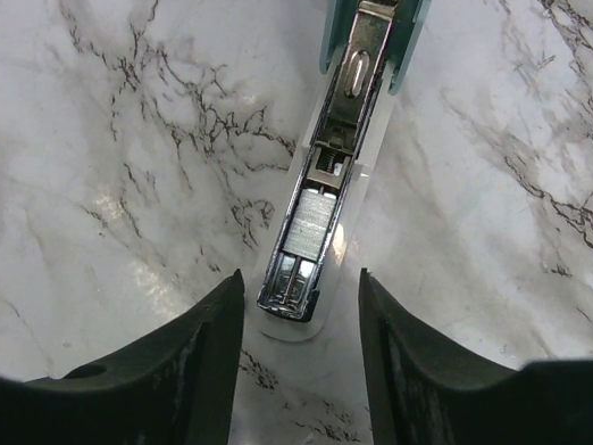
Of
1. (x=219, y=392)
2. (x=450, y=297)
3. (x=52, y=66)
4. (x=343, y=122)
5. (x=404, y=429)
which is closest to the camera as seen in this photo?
(x=404, y=429)

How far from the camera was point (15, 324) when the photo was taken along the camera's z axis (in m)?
0.17

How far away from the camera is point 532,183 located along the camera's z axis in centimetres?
16.9

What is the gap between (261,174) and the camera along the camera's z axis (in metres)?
0.17

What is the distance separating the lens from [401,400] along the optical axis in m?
0.07

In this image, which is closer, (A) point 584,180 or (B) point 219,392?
(B) point 219,392

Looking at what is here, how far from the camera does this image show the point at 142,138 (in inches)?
7.03

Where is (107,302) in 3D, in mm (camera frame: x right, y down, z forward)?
(-71, 30, 169)

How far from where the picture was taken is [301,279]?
14.7cm

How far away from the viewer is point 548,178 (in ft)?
0.55

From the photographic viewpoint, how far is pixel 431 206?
169 millimetres

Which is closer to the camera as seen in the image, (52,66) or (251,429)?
(251,429)

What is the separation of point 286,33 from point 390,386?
0.15m

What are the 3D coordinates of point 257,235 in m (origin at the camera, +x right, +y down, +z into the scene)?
(-0.015, 0.005, 0.171)

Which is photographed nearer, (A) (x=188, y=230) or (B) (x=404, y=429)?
(B) (x=404, y=429)

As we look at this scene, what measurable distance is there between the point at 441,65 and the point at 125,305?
0.15m

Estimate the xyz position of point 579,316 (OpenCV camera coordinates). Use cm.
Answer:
(10.6, 3.5, 16.0)

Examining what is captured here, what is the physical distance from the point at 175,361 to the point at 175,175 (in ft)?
0.35

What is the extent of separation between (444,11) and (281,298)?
134mm

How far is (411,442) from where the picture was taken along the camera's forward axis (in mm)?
61

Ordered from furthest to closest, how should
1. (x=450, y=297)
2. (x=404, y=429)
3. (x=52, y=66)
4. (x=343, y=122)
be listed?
(x=52, y=66)
(x=450, y=297)
(x=343, y=122)
(x=404, y=429)

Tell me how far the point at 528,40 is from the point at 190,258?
0.16 metres

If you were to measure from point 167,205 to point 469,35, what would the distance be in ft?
0.46
